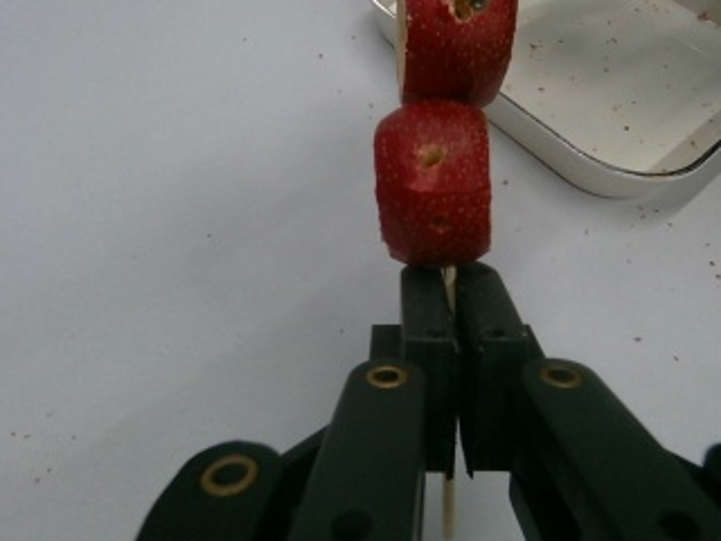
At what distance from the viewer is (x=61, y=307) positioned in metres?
0.139

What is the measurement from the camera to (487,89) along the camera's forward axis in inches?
3.40

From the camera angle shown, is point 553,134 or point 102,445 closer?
point 102,445

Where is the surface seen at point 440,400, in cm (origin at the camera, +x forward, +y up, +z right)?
(7.6, -2.0, 1.3)

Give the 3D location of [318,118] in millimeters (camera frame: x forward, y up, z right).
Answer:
(179, 55, -15)

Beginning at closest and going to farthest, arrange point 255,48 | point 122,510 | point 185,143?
point 122,510
point 185,143
point 255,48

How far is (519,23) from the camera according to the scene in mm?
209

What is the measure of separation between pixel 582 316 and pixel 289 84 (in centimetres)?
13.4

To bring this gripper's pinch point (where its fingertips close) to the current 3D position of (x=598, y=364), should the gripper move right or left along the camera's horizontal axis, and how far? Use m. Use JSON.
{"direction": "right", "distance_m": 0.049}

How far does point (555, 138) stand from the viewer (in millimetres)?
152

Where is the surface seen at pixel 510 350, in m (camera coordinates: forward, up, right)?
(0.072, -0.012, 0.023)

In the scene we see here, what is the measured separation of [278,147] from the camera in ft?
0.563

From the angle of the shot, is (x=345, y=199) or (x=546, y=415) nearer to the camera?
(x=546, y=415)

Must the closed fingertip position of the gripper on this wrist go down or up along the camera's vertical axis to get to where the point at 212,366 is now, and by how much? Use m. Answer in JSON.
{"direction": "down", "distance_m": 0.018}

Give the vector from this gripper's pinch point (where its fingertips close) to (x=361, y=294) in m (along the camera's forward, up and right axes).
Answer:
(0.030, 0.001, -0.017)

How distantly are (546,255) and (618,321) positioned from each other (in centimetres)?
2.9

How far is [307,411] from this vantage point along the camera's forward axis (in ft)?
0.410

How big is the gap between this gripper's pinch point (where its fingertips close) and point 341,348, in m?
0.034

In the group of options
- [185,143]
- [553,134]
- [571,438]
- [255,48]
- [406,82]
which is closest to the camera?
[571,438]

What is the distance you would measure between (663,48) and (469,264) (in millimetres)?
187

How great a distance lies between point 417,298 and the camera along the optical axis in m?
0.085

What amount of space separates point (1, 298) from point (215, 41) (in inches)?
4.86

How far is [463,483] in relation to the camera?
0.335ft

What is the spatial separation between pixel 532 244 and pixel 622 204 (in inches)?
1.56

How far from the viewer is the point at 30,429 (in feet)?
0.402

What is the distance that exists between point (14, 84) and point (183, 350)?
0.128m

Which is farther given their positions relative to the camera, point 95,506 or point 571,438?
point 95,506
